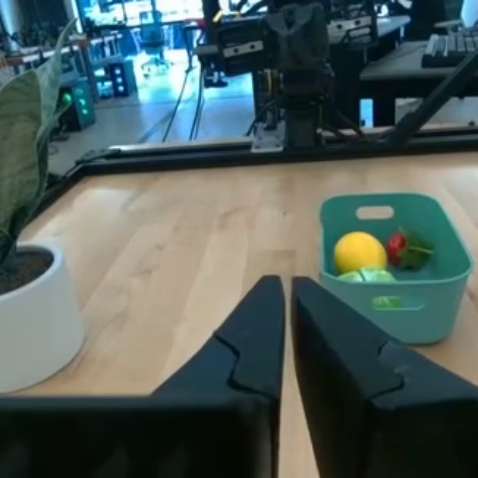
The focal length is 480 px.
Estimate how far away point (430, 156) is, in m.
0.708
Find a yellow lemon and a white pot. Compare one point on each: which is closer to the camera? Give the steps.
Yellow lemon: pixel (357, 251), depth ≈ 39.2 cm
White pot: pixel (12, 333), depth ≈ 32.8 cm
Compare the depths: 32.8 < 39.2
Closer to the camera: white pot
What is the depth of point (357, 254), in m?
0.390
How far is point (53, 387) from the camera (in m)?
0.338
